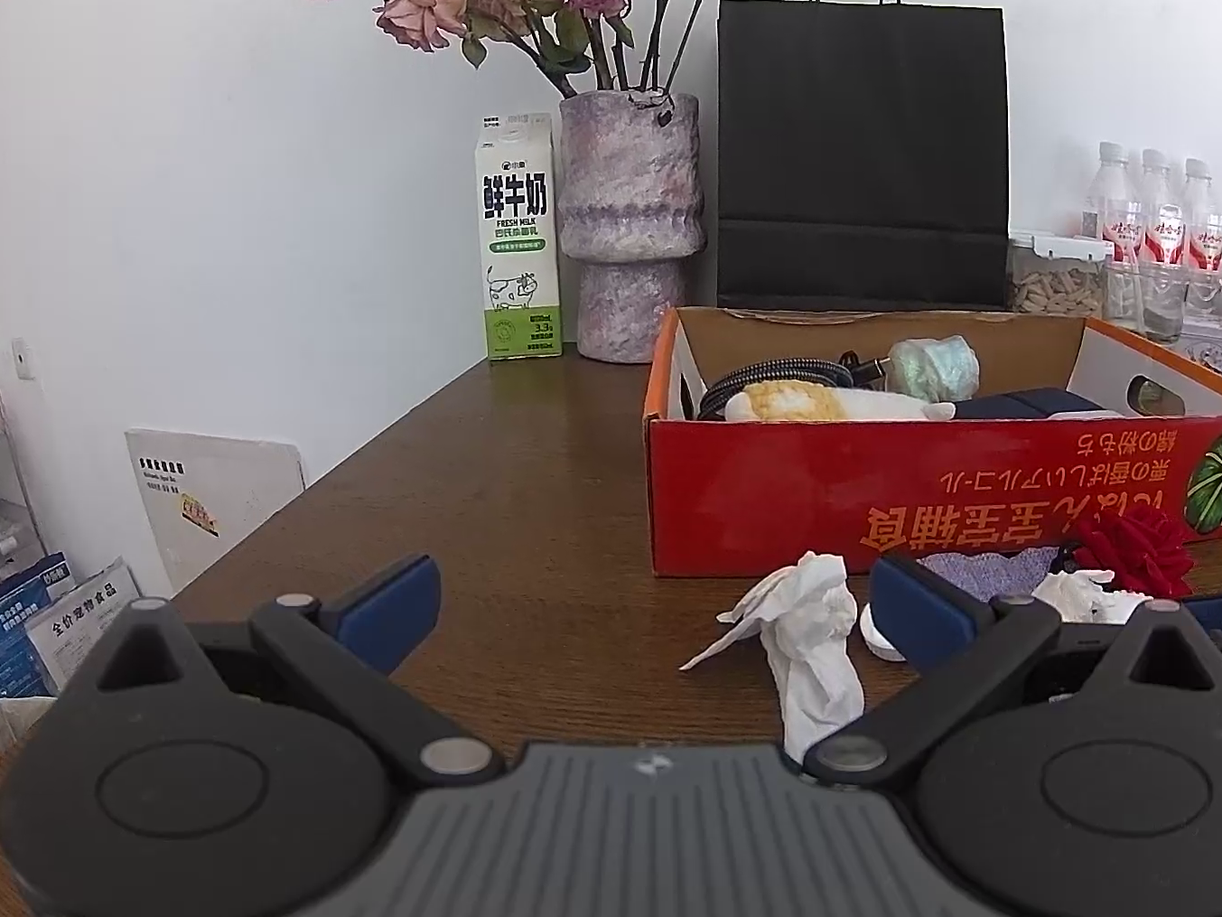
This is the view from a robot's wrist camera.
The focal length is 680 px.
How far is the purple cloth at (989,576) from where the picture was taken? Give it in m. The depth is 0.244 m.
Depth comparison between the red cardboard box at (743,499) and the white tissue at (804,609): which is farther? The red cardboard box is more distant.
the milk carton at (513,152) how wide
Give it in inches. Maybe 2.8 in.
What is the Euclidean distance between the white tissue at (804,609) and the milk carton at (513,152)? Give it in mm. roughly 512 mm
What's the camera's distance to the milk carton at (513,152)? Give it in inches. That's 23.0 in.
